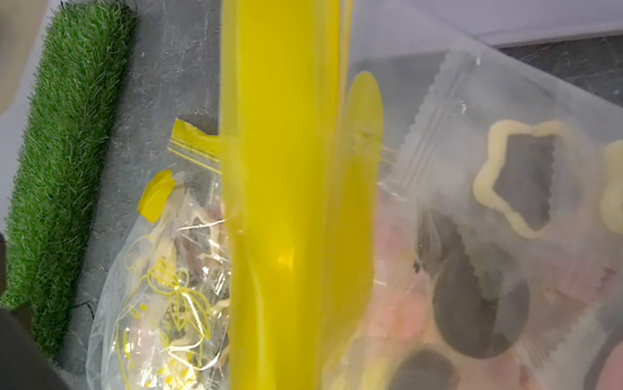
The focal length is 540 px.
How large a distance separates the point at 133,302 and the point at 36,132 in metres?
0.295

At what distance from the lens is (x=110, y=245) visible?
50.7 centimetres

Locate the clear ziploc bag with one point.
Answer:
(615,159)

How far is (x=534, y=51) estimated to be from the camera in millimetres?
245

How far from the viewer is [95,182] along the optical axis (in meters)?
0.538

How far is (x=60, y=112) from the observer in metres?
0.539

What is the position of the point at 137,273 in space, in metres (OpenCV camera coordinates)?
(-0.122, 0.050, 0.383)

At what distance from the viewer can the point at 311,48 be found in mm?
92

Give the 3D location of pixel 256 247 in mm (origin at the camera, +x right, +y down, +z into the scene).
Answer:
(-9, 8, 94)

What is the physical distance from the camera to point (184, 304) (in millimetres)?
345

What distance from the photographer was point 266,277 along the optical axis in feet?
0.307

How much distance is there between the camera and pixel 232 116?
0.313 feet

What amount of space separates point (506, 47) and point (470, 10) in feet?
0.094
